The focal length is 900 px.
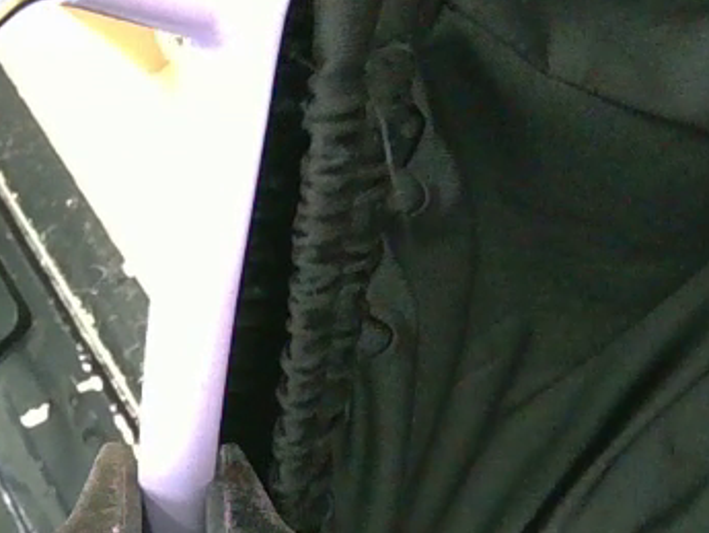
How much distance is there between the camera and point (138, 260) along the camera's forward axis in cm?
35.2

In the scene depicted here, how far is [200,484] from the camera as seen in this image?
0.369 ft

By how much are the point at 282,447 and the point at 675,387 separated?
0.166m

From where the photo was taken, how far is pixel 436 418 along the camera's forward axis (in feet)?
0.883

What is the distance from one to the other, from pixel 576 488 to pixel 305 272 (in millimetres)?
169

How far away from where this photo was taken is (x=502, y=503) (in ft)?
0.925

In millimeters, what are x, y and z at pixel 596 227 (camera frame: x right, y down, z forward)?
(64, -10, 262)

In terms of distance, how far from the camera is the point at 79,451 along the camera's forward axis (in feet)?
1.108

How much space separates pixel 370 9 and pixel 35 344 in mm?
270

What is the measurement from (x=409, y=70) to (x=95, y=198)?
0.819 ft

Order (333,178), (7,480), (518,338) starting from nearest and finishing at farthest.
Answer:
(333,178)
(518,338)
(7,480)

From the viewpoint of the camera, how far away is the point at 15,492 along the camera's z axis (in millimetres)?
342

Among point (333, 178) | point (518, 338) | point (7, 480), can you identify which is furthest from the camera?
point (7, 480)

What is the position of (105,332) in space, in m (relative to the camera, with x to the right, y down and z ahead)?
(-0.101, 0.026, 0.350)

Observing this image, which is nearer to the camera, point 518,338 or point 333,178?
point 333,178

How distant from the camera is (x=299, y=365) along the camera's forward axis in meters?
0.141

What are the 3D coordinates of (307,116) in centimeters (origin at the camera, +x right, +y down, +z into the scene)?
(-0.7, -2.1, 13.2)

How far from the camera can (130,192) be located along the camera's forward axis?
36.0cm

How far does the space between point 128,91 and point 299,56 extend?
260 millimetres

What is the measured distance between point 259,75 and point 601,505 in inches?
8.25

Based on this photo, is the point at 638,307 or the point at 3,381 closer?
the point at 638,307

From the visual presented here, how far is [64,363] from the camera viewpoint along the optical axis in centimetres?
35.0
